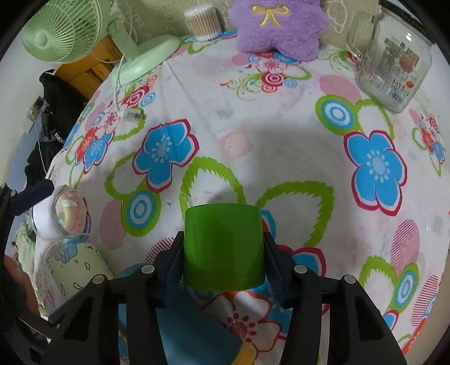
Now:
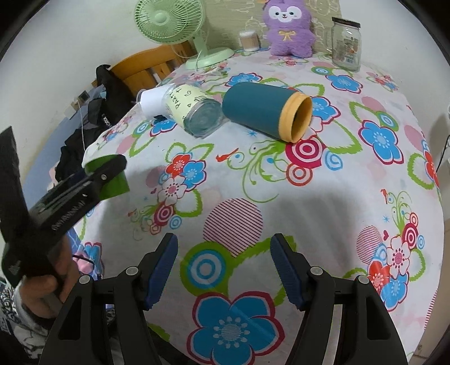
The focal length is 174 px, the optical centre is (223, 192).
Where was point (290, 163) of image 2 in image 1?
out of view
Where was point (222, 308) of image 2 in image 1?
out of view
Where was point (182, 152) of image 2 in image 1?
hidden
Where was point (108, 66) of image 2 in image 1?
[52, 71]
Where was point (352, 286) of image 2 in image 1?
on the gripper
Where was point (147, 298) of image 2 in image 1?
on the gripper
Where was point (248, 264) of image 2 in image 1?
out of view
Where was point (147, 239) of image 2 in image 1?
out of view
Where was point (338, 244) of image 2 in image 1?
out of view
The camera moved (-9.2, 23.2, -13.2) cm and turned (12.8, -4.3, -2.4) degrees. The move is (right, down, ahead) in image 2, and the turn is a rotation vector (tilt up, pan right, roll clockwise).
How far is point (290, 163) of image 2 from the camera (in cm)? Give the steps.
In image 1: out of view, so can't triangulate
Depth ≈ 18.2 cm
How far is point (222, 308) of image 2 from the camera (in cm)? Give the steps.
In image 1: out of view, so can't triangulate
Depth ≈ 12.9 cm
